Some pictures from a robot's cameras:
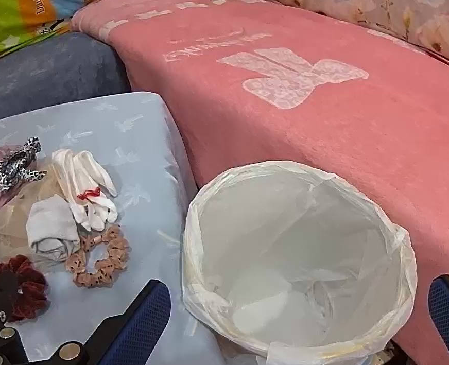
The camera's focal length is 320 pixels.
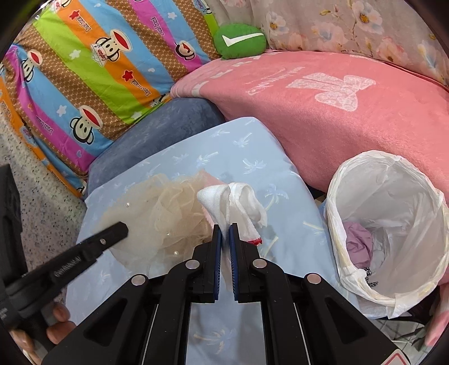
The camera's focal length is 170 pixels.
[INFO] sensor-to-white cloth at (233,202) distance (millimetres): 135
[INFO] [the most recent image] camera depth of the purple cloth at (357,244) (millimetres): 287
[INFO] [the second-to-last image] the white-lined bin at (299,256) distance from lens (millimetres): 480
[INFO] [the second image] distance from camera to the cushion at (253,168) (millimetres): 318
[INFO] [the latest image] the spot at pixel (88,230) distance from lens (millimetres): 410
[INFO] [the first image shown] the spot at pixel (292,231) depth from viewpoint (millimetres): 457
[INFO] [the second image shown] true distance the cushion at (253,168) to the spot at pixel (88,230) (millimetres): 521
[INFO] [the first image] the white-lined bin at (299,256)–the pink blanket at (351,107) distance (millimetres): 258
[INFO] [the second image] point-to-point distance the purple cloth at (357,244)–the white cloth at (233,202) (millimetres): 343
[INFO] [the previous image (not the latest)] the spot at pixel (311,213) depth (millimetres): 428
